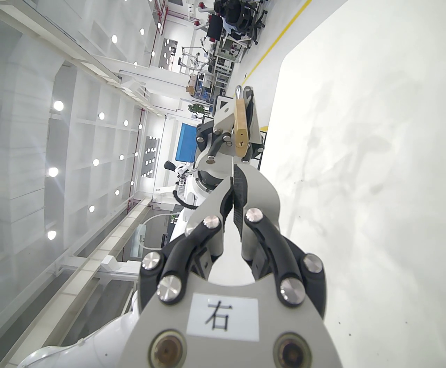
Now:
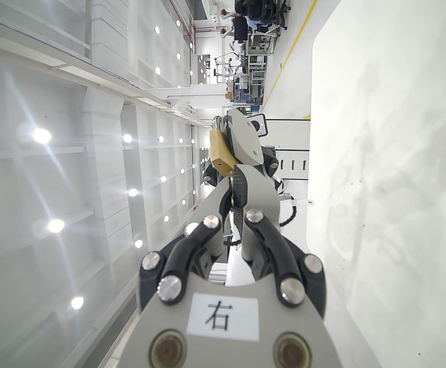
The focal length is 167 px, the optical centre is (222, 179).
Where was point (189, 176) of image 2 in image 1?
[129, 164]
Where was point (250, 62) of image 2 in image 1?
[217, 64]
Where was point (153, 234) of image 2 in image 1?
[71, 225]
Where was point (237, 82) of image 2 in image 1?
[200, 78]
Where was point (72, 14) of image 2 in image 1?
out of view
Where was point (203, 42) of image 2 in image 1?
[173, 27]
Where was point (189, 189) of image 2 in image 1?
[126, 179]
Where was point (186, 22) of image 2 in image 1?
[159, 0]
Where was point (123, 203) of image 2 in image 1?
[38, 183]
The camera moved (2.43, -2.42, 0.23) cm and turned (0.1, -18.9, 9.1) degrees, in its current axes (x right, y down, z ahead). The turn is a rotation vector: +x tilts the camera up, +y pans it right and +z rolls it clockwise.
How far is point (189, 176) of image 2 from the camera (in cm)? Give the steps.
Same point in image 1: (129, 164)
Lens distortion: small
With the camera's turn undone = (129, 164) rotated by (-0.1, 18.9, -9.1) degrees = (191, 175)
Parallax in x = 191 - 189 = 2 px, too small to triangulate
Depth ≈ 678.1 cm
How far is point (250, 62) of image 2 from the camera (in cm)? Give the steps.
Same point in image 1: (217, 64)
Lens distortion: small
With the camera's turn undone = (217, 64) rotated by (-0.1, 18.9, -9.1) degrees = (254, 59)
Parallax in x = 254 - 250 = 4 px, too small to triangulate
Depth ≈ 490.6 cm
